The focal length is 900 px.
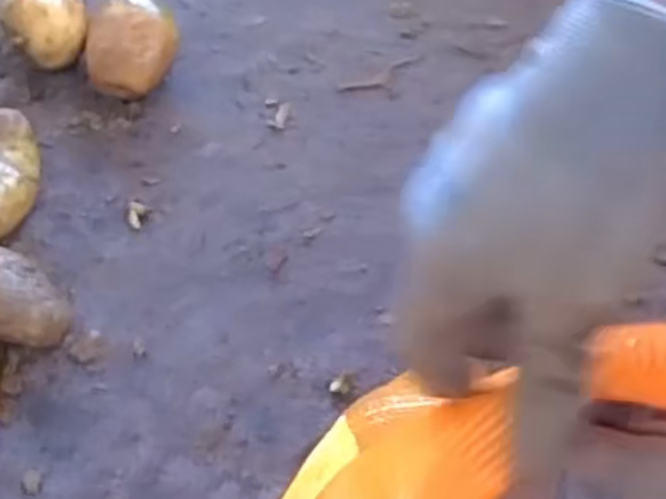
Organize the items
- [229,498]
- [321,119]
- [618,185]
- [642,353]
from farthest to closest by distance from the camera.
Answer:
[321,119]
[229,498]
[642,353]
[618,185]

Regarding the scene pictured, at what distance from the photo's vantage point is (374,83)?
75.4 centimetres

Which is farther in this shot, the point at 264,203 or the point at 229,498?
the point at 264,203

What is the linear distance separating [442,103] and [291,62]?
12.9cm

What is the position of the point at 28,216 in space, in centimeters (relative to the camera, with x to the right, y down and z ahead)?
(-22.3, -2.4, 65.9)

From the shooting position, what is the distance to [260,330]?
0.624 meters

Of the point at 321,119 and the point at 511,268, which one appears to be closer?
the point at 511,268

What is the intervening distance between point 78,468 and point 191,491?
7.3cm

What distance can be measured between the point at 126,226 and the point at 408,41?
29.2cm

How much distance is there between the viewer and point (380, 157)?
713 millimetres

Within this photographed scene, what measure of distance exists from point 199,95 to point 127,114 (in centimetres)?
5.9

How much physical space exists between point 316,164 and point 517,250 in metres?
0.440

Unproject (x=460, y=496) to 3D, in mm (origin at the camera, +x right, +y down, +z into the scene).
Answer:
(47, 92, 330)

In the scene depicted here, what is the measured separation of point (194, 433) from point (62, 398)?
0.293 ft

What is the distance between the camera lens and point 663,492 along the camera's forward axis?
1.085ft

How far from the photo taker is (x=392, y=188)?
0.696m

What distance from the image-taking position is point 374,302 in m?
0.640

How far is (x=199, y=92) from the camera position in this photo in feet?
2.397

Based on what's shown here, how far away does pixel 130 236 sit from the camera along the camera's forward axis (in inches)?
26.12

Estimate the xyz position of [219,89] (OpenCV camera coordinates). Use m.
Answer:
(-0.092, -0.128, 0.734)

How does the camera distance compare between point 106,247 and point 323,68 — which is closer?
point 106,247

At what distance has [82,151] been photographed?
0.695m

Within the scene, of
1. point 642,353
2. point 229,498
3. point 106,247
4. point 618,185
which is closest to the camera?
point 618,185
